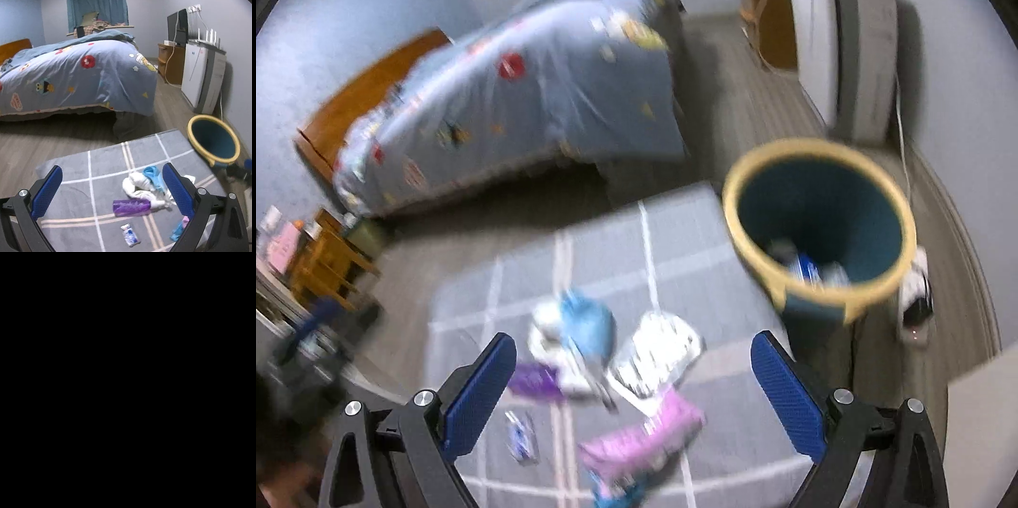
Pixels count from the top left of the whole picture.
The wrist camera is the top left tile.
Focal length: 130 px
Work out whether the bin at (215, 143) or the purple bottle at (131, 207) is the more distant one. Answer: bin
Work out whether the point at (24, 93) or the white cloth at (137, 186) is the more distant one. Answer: point at (24, 93)
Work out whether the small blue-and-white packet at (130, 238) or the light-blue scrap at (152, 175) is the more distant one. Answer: light-blue scrap
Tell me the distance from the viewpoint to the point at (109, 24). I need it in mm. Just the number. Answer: 2261
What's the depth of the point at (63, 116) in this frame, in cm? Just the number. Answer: 96.2
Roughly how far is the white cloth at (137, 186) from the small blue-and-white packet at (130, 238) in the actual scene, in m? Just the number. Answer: 0.137
